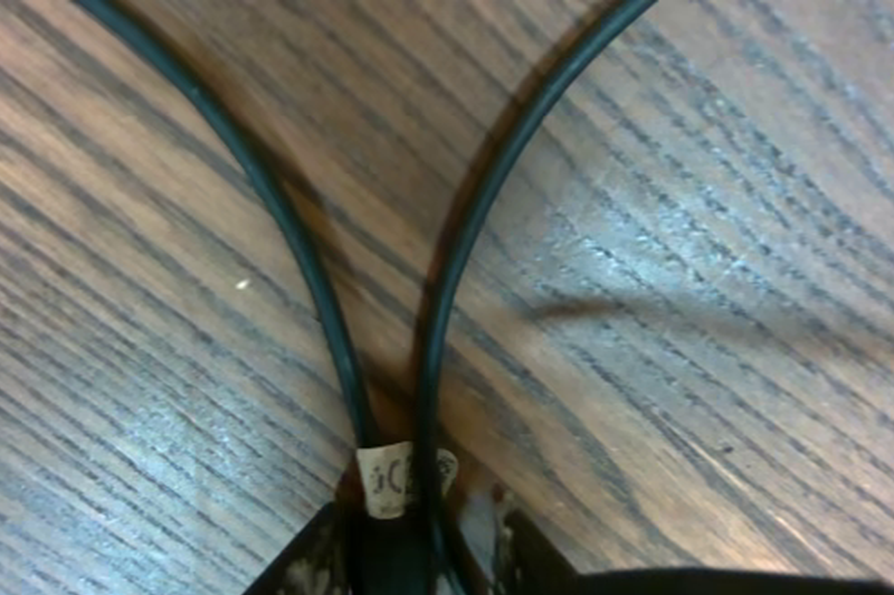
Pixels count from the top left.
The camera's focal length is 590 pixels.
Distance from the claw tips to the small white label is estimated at 1.7 cm.
